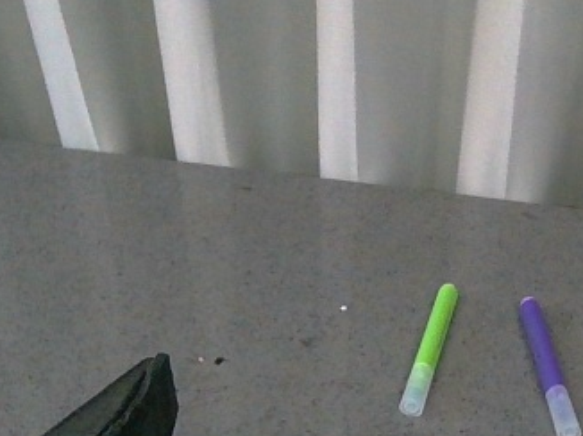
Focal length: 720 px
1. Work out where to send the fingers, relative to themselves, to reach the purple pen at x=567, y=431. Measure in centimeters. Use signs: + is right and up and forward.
(+10.2, -26.1, +24.9)
